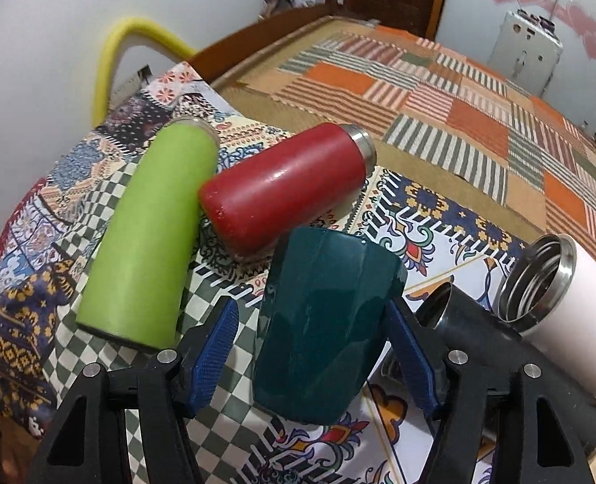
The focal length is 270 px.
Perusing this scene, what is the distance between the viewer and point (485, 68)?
0.73m

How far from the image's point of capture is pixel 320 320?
0.11 meters

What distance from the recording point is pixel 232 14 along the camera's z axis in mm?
1118

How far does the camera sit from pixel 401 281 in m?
0.13

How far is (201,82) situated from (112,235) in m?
0.54

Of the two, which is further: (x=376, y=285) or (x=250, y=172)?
(x=250, y=172)

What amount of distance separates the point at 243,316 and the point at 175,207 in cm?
8.3

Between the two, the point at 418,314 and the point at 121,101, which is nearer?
the point at 418,314

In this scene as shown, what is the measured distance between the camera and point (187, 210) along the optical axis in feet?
0.55

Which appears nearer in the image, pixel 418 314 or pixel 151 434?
pixel 151 434

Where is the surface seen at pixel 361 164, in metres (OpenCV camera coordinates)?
(0.042, -0.052, 0.177)

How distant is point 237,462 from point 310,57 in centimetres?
89.4

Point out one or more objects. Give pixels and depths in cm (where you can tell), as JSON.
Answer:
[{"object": "dark teal faceted cup", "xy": [325, 332], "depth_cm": 10.8}, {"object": "red bottle", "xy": [281, 190], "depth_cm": 16.1}, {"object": "white open flask", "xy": [570, 314]}, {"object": "lime green bottle", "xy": [148, 234], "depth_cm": 14.2}, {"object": "black bottle", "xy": [481, 340], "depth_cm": 10.0}, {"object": "bed", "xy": [450, 92], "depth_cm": 60.9}]

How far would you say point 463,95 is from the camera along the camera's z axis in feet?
1.99

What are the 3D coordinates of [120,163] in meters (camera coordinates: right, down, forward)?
(-0.290, -0.125, 0.364)

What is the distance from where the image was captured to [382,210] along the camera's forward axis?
0.21m

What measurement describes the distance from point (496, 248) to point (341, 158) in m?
0.16

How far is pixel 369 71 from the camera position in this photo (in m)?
0.64
